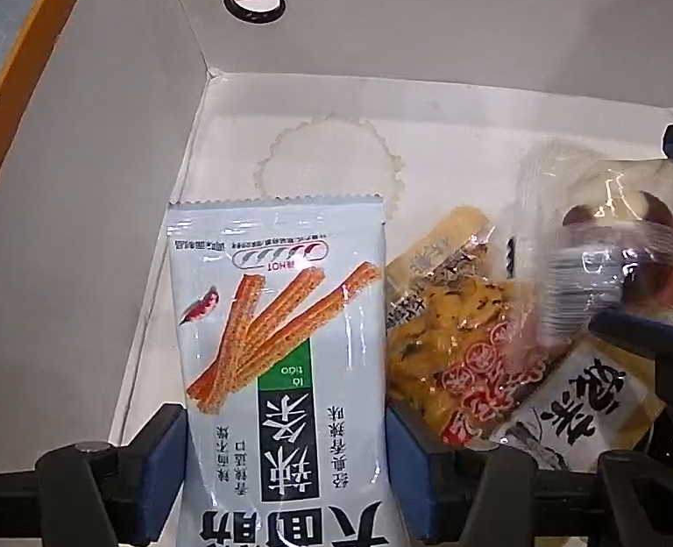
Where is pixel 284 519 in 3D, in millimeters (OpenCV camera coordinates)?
(-11, 57, 144)

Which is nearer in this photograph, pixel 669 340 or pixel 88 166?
pixel 669 340

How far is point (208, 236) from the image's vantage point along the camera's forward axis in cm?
17.4

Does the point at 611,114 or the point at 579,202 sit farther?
the point at 611,114

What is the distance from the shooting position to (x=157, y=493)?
0.110 m

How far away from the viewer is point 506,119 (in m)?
0.245

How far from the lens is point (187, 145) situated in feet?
0.831

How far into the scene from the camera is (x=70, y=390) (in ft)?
0.599

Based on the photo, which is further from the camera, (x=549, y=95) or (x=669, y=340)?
(x=549, y=95)

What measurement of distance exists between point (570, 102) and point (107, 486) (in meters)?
0.223

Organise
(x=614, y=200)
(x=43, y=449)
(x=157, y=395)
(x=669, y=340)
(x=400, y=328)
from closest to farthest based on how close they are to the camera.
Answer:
(x=669, y=340)
(x=614, y=200)
(x=43, y=449)
(x=400, y=328)
(x=157, y=395)

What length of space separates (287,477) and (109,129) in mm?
117

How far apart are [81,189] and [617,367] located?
160mm

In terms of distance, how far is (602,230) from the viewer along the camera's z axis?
14.2 cm

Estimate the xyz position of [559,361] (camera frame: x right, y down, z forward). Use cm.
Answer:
(6.2, 2.4, 17.2)

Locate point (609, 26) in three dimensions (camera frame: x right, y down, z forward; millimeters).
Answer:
(97, -86, 205)

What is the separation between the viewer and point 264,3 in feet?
0.735

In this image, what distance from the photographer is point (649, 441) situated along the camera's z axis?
0.534 ft

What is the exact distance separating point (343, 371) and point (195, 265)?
4.8 centimetres

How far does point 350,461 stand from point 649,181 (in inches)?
3.95

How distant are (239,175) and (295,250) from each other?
8.5 cm

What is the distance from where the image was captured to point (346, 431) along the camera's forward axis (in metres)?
0.152

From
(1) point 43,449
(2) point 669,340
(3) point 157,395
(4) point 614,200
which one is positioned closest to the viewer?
(2) point 669,340
